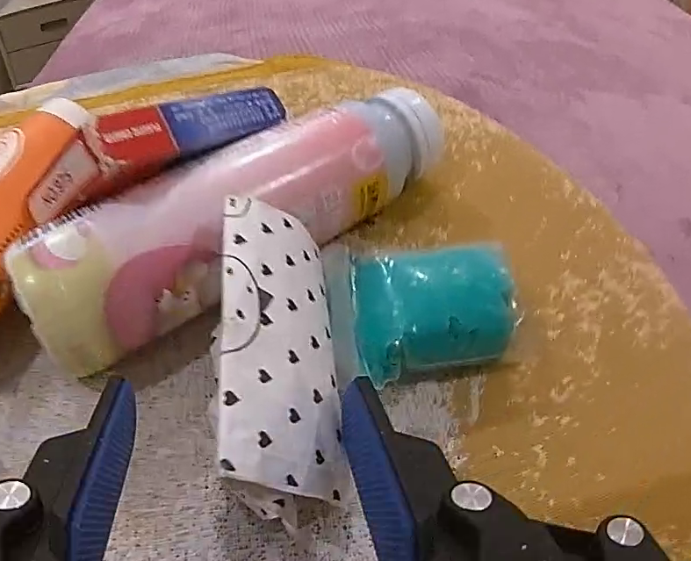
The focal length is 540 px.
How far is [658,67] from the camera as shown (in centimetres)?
87.2

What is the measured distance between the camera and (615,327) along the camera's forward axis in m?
0.183

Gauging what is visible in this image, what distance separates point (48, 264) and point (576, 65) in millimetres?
933

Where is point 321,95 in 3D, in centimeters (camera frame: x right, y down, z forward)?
(-1.1, -10.0, 28.1)

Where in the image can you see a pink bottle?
(211, 229)

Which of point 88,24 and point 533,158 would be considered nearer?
point 533,158

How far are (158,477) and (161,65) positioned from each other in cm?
29.3

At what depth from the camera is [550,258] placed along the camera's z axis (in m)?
0.206

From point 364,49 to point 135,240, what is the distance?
31.04 inches

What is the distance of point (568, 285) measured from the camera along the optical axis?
0.643 ft

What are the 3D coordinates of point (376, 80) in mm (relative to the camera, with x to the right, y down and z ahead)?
(20, -114, 297)

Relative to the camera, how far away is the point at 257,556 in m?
0.133

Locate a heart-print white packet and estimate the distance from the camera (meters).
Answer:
[281, 361], 0.122 meters

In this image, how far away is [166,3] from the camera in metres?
1.084

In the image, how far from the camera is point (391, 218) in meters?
0.221

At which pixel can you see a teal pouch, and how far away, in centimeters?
[430, 308], 16.2 centimeters

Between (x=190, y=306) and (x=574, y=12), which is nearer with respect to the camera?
(x=190, y=306)

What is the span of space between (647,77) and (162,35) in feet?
3.013

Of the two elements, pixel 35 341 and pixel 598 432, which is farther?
pixel 35 341

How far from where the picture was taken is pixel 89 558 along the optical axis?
0.234 feet
